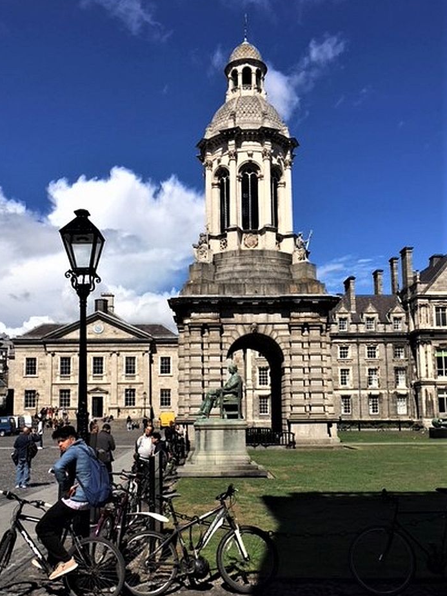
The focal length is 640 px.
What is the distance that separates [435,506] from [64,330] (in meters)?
60.5

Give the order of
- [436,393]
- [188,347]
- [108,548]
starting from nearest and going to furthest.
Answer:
[108,548]
[188,347]
[436,393]

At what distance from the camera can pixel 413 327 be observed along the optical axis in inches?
2601

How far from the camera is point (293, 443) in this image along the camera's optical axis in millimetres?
29669

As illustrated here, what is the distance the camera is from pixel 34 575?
27.2ft

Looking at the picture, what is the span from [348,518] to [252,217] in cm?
2394

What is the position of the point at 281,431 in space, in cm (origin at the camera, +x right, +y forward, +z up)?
(288, 3190, -661)

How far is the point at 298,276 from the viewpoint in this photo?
3243cm

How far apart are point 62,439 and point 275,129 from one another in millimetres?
29411

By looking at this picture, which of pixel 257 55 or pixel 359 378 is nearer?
pixel 257 55

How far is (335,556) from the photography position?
9149 mm

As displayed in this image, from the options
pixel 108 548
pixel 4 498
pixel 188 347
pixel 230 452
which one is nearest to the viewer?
pixel 108 548

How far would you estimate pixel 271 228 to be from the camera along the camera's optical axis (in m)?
33.5

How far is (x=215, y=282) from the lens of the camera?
32012 millimetres

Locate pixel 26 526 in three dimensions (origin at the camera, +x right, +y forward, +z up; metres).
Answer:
(-3.59, 11.63, -4.15)

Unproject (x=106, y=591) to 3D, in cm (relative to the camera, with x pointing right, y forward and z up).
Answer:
(-132, 723, -332)

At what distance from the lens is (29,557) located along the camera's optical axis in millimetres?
9258

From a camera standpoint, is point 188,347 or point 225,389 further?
point 188,347

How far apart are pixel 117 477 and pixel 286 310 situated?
15228 millimetres

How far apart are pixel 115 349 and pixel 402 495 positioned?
188 ft

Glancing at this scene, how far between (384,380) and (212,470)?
163 ft

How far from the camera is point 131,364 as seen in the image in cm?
6988
